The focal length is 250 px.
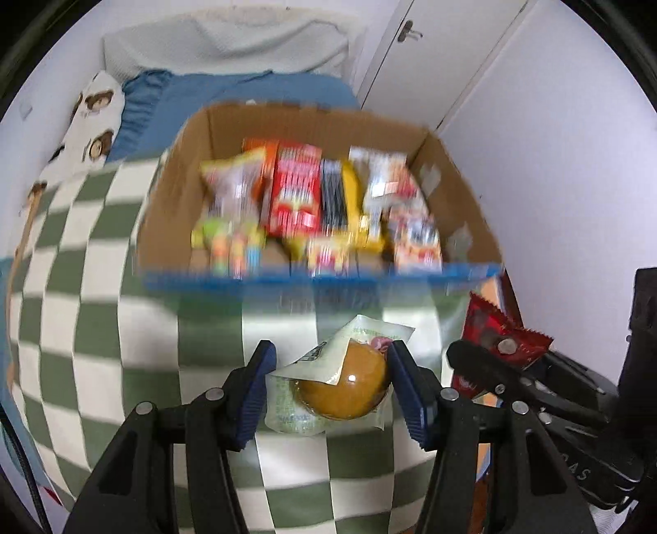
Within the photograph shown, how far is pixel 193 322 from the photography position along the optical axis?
227 millimetres

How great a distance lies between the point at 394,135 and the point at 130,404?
47.4 cm

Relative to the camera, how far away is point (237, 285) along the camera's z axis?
16.0 cm

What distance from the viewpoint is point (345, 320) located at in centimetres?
26.4

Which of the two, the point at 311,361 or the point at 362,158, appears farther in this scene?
the point at 362,158

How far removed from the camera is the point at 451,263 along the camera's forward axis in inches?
11.95

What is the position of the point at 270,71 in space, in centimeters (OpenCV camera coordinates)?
(-32.5, -112.4, 100.6)

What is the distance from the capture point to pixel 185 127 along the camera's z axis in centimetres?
20.4

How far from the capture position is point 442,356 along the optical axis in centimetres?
27.6

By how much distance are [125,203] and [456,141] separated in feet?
7.301

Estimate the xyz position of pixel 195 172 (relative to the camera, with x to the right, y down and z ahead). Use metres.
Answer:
(-0.154, -0.121, 0.242)

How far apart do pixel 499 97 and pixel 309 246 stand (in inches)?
78.12

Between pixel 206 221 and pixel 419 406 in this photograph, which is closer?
pixel 419 406

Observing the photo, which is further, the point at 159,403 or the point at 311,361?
the point at 159,403

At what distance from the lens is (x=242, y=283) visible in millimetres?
158

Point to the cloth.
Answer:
[82,329]

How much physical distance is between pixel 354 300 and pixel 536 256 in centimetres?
170.2

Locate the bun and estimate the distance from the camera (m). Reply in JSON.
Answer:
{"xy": [343, 386], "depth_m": 0.099}

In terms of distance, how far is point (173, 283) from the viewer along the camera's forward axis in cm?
14.5
